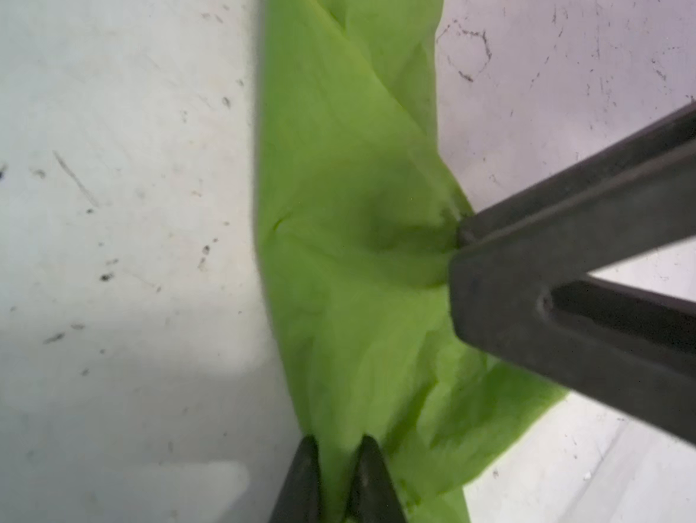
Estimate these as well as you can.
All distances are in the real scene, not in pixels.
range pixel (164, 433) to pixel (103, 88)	7 centimetres
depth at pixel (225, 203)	9 centimetres
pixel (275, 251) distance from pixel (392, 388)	4 centimetres
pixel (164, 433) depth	9 centimetres
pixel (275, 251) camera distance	10 centimetres
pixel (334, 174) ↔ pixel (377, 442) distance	6 centimetres
